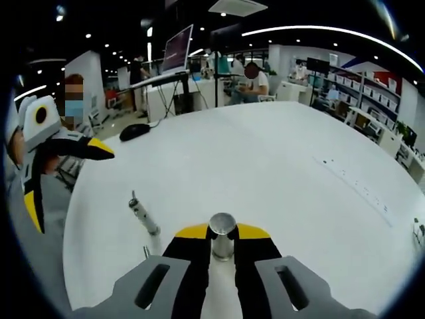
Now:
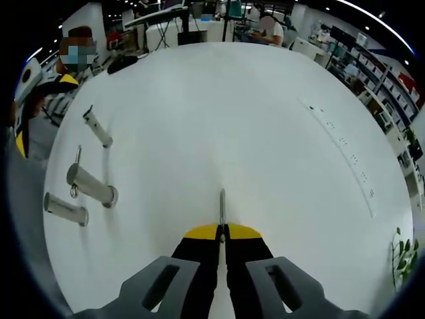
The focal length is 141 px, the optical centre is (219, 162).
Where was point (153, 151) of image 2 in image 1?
hidden
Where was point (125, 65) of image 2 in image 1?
[138, 134]
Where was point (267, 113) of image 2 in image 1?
[295, 181]
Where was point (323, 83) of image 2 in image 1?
[321, 128]
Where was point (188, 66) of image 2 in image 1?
[208, 141]
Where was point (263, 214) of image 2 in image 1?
[318, 264]
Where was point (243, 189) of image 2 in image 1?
[300, 252]
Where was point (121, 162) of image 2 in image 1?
hidden
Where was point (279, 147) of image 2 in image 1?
[314, 209]
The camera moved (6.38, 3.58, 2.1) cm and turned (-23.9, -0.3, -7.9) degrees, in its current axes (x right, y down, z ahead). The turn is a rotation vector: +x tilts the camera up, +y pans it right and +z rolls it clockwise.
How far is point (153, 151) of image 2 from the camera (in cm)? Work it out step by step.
Match in image 1: hidden, so can't triangulate
Estimated depth ≈ 15.5 cm
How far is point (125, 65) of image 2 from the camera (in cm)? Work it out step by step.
Match in image 1: (138, 134)
Lens distortion: too large to triangulate
Estimated depth ≈ 28.9 cm
